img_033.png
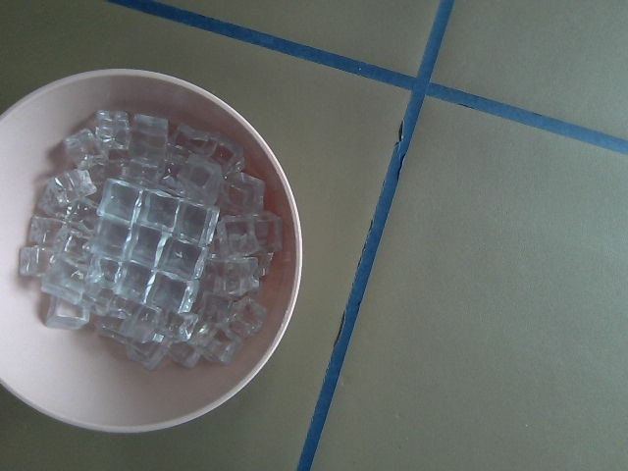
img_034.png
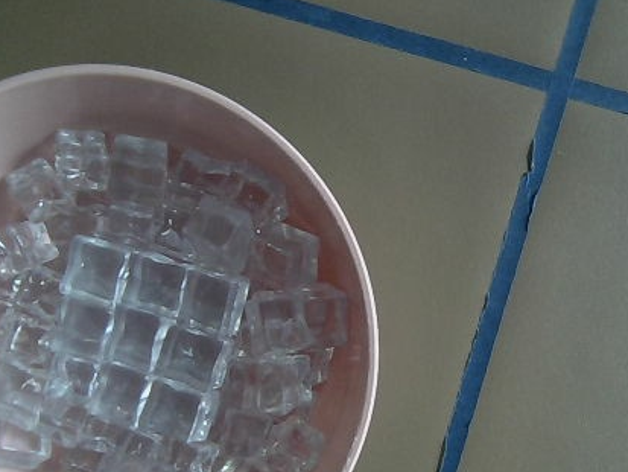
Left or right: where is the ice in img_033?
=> left
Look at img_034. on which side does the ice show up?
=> left
